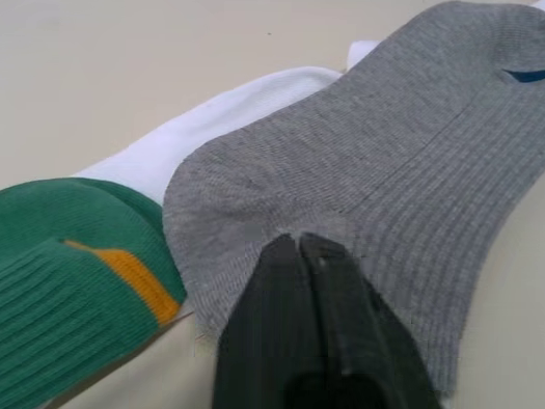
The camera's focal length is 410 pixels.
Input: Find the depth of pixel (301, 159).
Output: 12.7 cm
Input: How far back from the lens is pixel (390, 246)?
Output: 11.0 cm
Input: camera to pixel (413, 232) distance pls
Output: 11.4 cm
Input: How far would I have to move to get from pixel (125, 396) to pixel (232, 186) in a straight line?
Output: 6.2 cm
